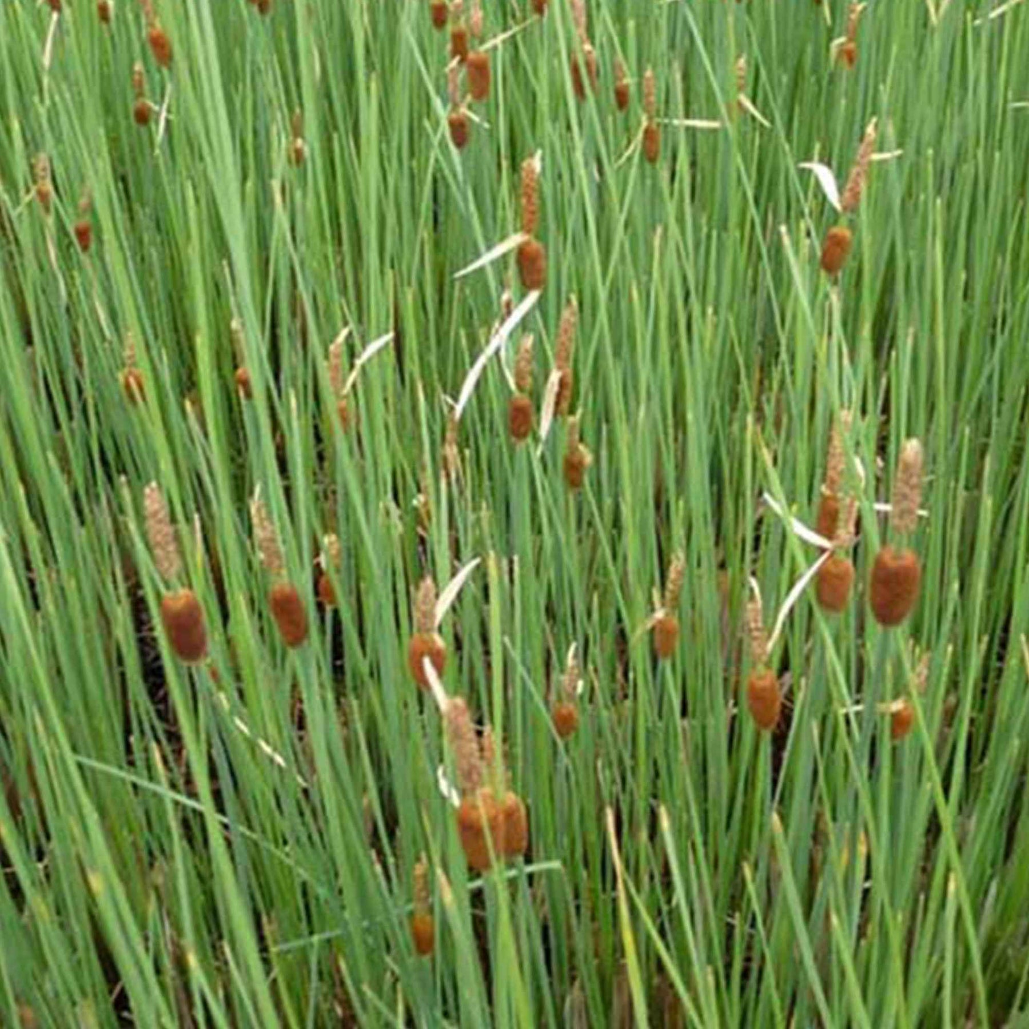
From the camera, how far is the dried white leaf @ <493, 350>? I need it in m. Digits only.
1.22
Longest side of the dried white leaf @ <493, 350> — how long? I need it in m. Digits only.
0.08
